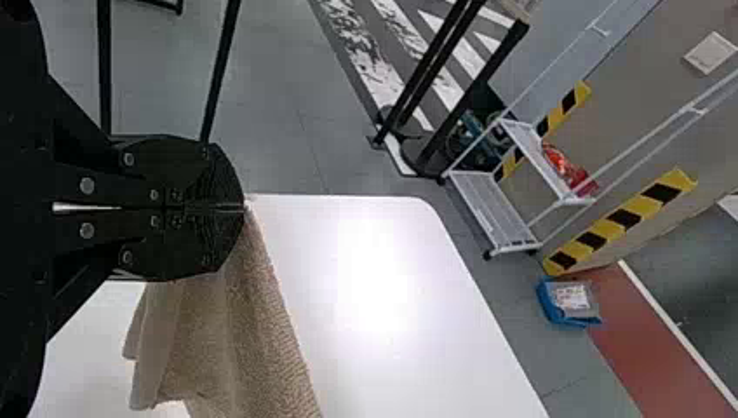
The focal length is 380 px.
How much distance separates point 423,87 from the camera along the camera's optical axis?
2.265 m

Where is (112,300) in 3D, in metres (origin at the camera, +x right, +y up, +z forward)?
(-0.223, -0.081, 0.324)

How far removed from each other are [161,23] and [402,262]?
2.178 metres

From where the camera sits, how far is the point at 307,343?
0.377 m

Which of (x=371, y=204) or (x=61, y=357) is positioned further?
(x=371, y=204)

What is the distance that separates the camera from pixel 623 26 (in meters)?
1.792

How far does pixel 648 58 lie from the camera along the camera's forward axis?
1.717m

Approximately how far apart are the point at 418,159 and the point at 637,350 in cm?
161.3

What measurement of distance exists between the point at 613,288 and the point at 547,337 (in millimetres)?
912

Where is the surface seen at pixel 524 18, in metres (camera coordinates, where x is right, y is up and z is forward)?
(0.782, 0.950, 1.878)

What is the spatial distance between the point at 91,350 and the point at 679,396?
2.645 meters

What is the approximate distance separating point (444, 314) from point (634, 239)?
2199 mm

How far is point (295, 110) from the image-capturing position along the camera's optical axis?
2.060m

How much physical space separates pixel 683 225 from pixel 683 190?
2.880 metres

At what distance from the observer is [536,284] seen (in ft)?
6.642

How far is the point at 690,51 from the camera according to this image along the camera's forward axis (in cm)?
158.8

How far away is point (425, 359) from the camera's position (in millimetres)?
426

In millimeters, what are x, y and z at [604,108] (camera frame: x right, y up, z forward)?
(1180, 493, 1871)

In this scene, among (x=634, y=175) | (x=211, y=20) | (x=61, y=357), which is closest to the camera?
(x=61, y=357)

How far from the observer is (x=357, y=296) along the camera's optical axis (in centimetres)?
44.0

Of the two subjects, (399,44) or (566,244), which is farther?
(399,44)

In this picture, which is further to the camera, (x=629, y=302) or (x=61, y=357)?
(x=629, y=302)

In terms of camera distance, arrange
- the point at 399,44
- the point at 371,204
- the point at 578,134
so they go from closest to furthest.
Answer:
the point at 371,204
the point at 578,134
the point at 399,44
